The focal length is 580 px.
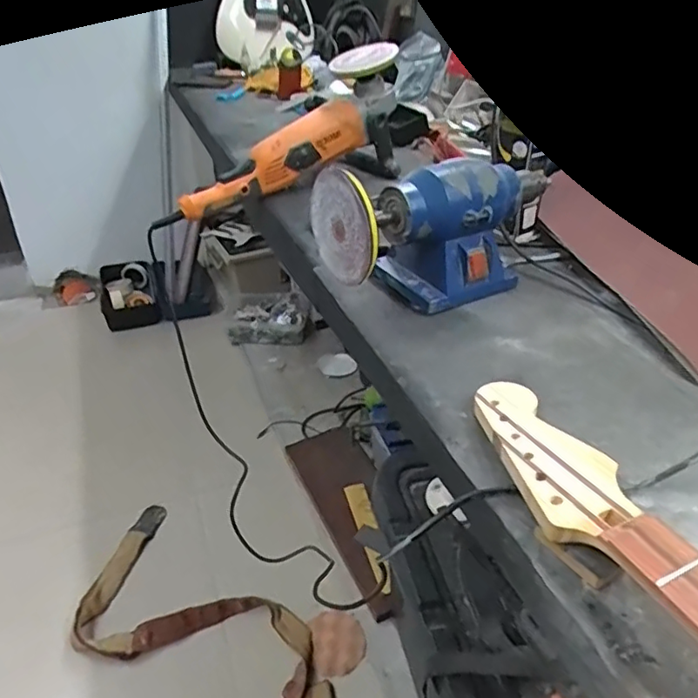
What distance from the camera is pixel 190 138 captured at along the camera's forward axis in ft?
6.95

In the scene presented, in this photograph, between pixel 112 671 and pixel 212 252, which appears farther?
pixel 212 252

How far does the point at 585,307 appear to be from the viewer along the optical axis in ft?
2.25

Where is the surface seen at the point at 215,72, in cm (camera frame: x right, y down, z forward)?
(-46.4, -96.0, 203.2)

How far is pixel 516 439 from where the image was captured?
46.6 centimetres

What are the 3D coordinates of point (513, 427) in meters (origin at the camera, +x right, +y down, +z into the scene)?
(0.136, 0.065, 0.481)

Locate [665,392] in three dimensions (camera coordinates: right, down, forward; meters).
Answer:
(0.299, 0.041, 0.553)

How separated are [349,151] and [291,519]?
866mm

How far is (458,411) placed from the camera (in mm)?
528

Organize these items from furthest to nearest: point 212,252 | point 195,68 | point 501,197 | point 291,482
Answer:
point 212,252
point 195,68
point 291,482
point 501,197

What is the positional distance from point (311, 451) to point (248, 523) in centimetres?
23.3

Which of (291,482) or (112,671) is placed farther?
(291,482)

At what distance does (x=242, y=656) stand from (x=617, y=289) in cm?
92.1

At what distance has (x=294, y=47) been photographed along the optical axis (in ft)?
6.51

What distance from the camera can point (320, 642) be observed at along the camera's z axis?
3.747 ft

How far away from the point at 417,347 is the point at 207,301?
189.2 centimetres

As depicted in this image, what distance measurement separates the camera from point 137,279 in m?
2.30

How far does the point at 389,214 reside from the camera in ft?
2.13

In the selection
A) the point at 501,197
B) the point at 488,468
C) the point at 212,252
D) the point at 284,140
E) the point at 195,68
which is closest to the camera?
the point at 488,468

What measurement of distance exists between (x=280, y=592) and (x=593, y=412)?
0.93 meters

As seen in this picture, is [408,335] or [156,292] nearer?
[408,335]

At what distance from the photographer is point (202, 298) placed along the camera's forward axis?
2.34 meters

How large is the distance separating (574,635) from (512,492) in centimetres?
10.2
